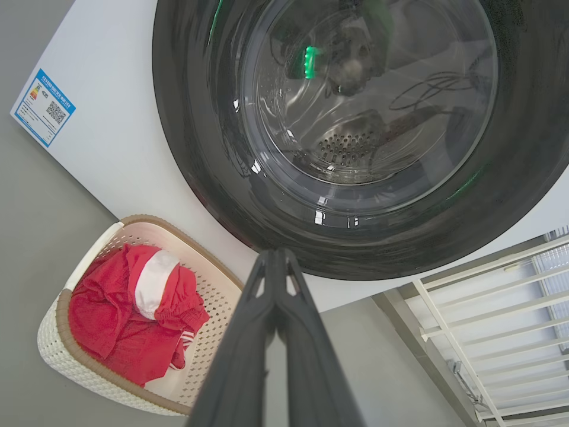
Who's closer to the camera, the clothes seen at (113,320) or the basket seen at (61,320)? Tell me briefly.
Closer: the basket
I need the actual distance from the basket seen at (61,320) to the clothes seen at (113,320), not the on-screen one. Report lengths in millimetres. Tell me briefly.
Roughly 83 millimeters in a straight line.
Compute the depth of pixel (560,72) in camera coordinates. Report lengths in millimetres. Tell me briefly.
Somewhere near 248 millimeters.
